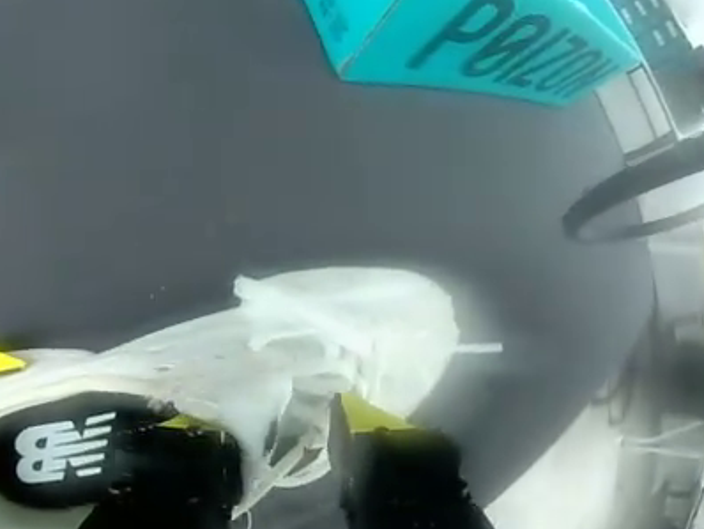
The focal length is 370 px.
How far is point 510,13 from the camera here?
0.705 ft

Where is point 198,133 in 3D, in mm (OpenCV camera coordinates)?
(-95, -83, 211)

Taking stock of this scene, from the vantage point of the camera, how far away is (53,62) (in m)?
0.167

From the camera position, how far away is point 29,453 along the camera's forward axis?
10.8 centimetres

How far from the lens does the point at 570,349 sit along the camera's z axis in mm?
358

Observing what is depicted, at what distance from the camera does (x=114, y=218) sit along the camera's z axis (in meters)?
0.180

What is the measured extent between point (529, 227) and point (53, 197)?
1.304 ft

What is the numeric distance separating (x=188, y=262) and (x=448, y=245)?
0.192 meters

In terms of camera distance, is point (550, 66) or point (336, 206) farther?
point (550, 66)

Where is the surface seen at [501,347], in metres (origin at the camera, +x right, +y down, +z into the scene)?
(0.131, 0.071, 0.301)

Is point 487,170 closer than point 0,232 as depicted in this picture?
No

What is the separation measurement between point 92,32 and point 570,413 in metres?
0.575

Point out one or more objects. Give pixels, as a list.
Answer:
- white tongue (301, 404)

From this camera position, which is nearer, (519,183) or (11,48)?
(11,48)

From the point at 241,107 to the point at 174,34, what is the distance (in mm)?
83

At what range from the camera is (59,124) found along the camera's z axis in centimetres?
16.8

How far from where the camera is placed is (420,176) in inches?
11.33

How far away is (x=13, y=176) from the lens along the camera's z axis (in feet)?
0.492
